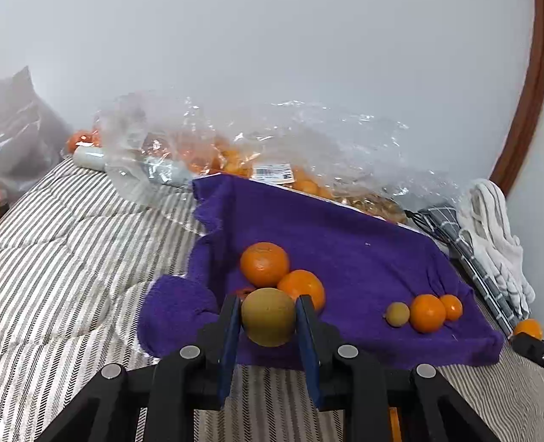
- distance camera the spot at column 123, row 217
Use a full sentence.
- The scene depth at the spot at column 123, row 217 is 239 mm.
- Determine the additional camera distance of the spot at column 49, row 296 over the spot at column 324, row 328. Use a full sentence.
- The distance from the camera to the spot at column 49, row 296 minus the distance to the spot at column 324, row 328 comes out to 47 mm.
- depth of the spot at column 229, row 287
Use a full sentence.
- The camera sees the spot at column 229, row 287 at a depth of 206 mm.
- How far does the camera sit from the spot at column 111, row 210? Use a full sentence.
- The spot at column 111, row 210 appears at a camera distance of 242 mm.
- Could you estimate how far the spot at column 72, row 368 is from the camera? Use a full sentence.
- Looking through the camera, the spot at column 72, row 368 is about 106 mm away.
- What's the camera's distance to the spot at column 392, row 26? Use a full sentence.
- From where the picture was taken, the spot at column 392, row 26 is about 352 mm away.
